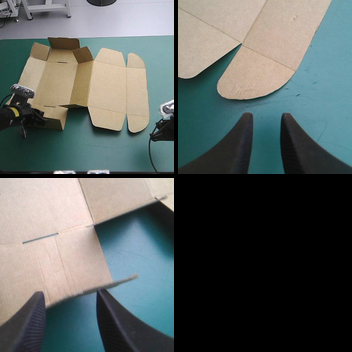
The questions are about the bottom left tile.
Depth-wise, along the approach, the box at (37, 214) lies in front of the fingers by 20.1 centimetres.
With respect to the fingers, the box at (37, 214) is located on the left.
